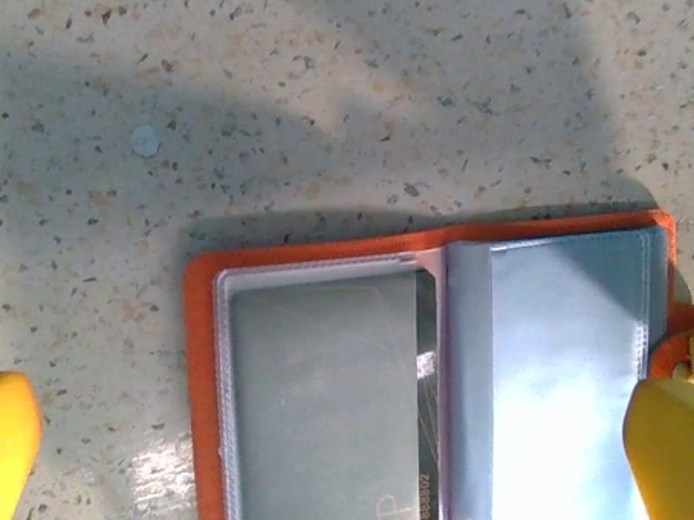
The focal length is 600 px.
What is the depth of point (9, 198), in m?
0.148
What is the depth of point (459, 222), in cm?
17.1
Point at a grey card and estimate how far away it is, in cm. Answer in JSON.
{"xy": [326, 465], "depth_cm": 15.6}
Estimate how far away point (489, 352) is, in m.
0.164
